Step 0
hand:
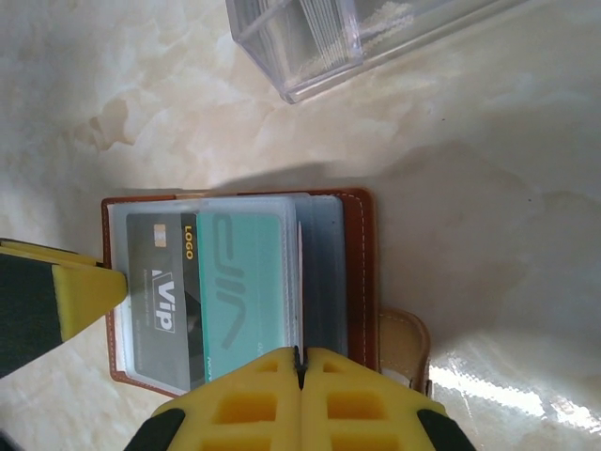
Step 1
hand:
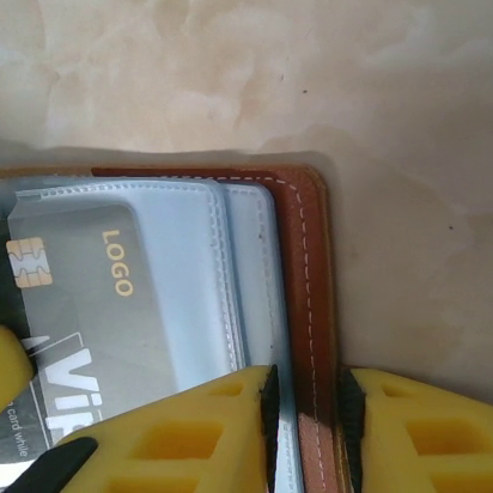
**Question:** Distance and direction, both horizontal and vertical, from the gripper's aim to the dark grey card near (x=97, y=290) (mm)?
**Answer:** 49 left; 11 up

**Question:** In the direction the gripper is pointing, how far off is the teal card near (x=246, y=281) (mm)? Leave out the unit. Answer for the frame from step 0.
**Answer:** 46

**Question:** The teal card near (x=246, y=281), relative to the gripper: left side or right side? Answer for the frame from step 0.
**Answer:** left

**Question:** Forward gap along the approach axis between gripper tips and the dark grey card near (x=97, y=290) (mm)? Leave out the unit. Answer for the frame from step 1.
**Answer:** 18

